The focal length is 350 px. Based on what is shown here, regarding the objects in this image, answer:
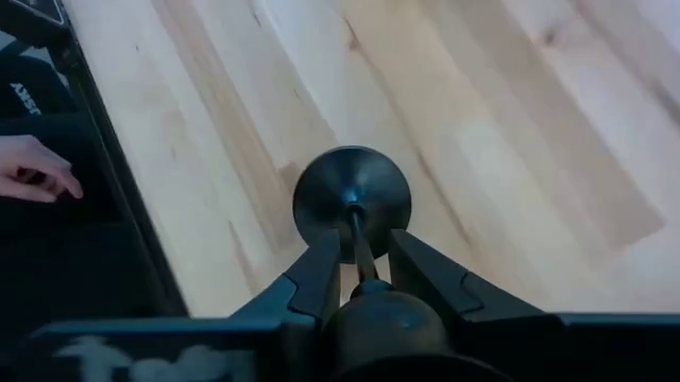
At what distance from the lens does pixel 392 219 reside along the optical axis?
6.43 inches

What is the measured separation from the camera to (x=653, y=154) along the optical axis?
187mm

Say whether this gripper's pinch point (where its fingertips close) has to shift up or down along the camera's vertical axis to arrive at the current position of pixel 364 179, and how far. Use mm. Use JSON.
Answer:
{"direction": "up", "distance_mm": 23}

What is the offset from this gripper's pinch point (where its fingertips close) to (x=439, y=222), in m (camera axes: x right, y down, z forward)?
(0.050, 0.001, 0.094)

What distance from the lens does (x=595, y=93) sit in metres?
0.195

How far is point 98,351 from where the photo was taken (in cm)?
3.3

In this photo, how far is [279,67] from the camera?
0.235 meters

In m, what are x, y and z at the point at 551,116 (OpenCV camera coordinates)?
(0.125, -0.042, 0.199)

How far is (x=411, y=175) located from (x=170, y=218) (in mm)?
166

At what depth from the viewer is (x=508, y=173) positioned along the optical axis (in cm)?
19.9

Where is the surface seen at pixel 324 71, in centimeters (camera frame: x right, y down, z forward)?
(-0.8, -7.7, 22.8)

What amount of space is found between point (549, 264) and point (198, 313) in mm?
216

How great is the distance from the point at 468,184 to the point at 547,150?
0.049 meters

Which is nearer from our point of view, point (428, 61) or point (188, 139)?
point (428, 61)

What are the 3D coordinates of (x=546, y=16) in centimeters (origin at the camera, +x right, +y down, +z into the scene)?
(12.5, -10.2, 20.3)

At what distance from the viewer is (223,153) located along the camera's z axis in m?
0.237

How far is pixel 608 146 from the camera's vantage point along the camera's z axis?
0.623ft

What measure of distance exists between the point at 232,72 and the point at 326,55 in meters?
0.068

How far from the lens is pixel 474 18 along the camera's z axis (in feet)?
0.696

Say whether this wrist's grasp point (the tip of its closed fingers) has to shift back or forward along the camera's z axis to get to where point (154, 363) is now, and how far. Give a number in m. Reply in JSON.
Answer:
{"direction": "back", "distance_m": 0.075}

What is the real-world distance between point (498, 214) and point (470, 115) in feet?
0.201

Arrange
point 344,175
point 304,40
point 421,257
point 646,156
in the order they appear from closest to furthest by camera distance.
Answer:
point 421,257
point 344,175
point 646,156
point 304,40

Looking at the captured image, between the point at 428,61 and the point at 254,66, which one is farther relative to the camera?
the point at 254,66

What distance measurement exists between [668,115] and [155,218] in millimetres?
318

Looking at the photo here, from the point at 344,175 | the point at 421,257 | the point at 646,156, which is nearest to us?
the point at 421,257

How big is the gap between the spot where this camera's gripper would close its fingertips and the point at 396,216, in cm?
5.9

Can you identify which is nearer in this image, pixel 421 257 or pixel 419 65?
pixel 421 257
